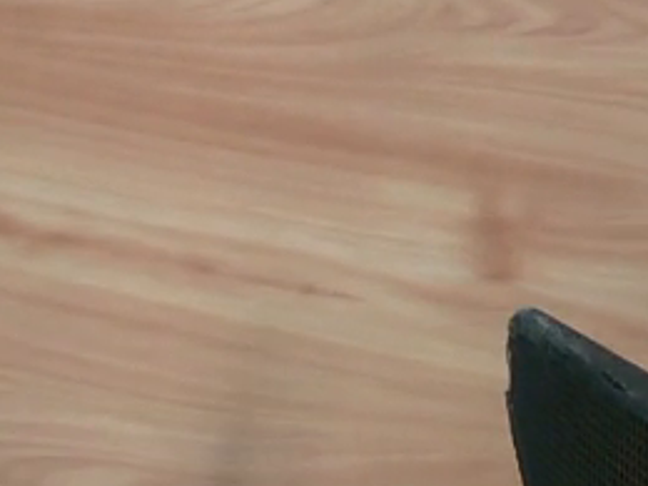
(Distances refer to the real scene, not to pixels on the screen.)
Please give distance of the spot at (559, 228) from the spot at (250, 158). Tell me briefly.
About 11.3 cm apart.

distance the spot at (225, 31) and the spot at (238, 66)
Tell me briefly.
Estimated: 1.7 cm.

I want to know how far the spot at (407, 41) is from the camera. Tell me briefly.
Looks like 37.9 cm.

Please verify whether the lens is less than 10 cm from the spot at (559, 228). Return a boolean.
false

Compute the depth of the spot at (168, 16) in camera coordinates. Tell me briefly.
Around 38.5 cm.

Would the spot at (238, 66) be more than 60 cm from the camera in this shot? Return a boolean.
false

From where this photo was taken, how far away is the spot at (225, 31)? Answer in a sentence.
I'd estimate 38.2 cm.

